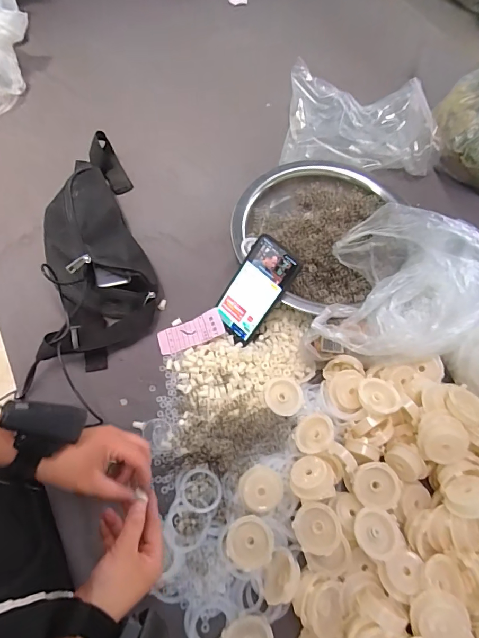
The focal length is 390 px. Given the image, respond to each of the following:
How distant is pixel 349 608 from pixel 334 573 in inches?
1.35

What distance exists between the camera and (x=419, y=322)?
0.56m

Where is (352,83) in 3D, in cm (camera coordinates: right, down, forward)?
(34.6, -72.0, 118.7)

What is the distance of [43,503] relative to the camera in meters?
0.51

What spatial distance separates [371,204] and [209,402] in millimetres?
420

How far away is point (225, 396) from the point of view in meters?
0.55

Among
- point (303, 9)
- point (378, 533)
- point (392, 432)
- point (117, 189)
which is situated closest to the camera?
point (378, 533)

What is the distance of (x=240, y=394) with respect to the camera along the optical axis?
1.797 feet

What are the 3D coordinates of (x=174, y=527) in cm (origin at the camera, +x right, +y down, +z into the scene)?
(-8.1, 25.9, 48.4)

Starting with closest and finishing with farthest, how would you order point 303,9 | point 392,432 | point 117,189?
point 392,432, point 117,189, point 303,9

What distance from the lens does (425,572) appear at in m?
0.41

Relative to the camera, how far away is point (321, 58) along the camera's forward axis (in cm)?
117.0

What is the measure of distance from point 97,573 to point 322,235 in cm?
54.9

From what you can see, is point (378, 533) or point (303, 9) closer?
point (378, 533)

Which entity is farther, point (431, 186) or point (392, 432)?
point (431, 186)

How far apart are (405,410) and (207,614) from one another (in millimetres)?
345

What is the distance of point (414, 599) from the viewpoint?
0.39 meters

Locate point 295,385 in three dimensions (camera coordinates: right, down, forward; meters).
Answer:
(0.078, 0.093, 0.543)

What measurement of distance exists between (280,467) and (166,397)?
0.19 m

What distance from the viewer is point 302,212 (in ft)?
2.33

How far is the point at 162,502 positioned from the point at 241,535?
0.366ft

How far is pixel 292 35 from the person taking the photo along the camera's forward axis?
44.56 inches

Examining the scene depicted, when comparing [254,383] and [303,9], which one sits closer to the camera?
[254,383]
